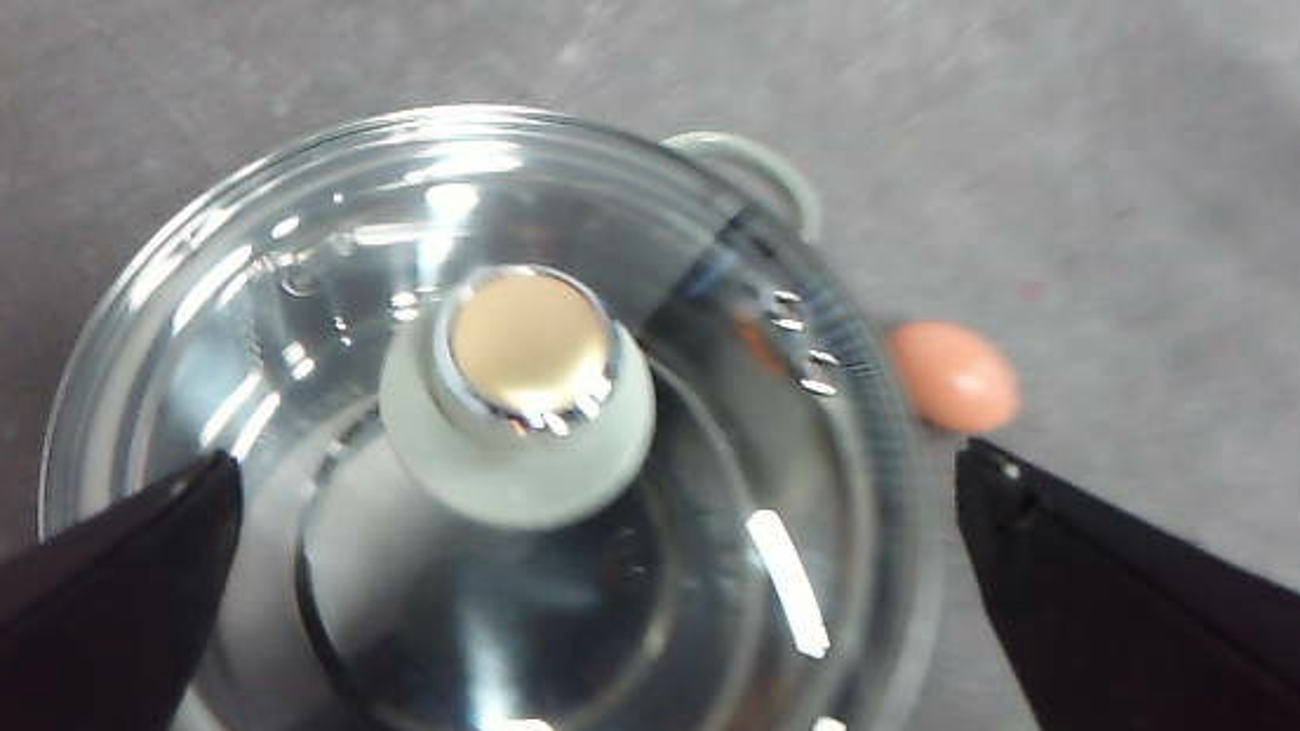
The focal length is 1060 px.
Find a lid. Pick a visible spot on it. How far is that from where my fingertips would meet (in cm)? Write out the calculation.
Where the fingertips would meet: at (600, 479), depth ≈ 13.3 cm
Lid: at (478, 454), depth ≈ 26.1 cm
Forward = object depth - fingertip depth = 26.1 - 13.3 = 12.8 cm
Right of the fingertips ≈ -3.0 cm
Down from the fingertips ≈ 2.0 cm
Distance = √(forward² + right² + down²) = √(12.8² + (-3.0)² + 2.0²) = 13.3 cm
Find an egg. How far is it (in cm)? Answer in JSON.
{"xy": [950, 374], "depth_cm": 47.2}
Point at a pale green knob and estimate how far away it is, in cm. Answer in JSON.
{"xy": [523, 396], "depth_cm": 25.3}
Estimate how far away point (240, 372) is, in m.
0.333
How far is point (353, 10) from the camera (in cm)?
57.1
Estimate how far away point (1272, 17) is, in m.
0.693
